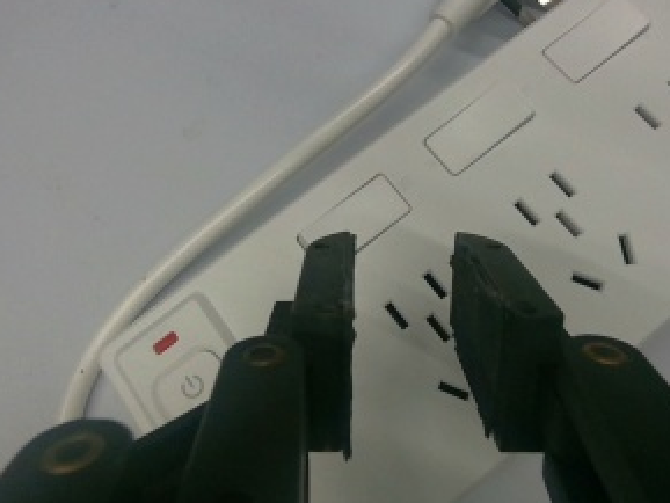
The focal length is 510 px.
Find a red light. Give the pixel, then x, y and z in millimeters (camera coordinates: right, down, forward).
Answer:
[165, 341], at (-44, 23, 133)

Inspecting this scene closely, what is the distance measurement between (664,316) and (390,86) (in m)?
0.10

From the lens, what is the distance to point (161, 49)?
18.6cm

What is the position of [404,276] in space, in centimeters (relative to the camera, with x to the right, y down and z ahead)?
(1.8, 0.7, 13.0)

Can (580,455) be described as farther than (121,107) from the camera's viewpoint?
No

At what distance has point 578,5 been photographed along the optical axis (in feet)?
0.46

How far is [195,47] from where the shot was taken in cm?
18.4

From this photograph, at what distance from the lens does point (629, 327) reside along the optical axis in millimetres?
121

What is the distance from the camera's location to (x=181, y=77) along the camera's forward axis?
182 millimetres

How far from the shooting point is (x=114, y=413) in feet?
0.51

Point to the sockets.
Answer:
(576, 205)

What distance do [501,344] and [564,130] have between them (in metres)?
0.09

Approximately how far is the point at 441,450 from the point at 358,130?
10.1 centimetres

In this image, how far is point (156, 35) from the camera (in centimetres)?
18.7

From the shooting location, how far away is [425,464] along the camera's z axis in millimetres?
120

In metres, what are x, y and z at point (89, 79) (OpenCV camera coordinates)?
(-0.089, -0.063, 0.186)

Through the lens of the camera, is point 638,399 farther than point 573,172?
No

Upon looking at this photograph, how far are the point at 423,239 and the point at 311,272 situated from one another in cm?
5.3

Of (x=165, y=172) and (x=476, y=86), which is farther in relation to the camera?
(x=165, y=172)
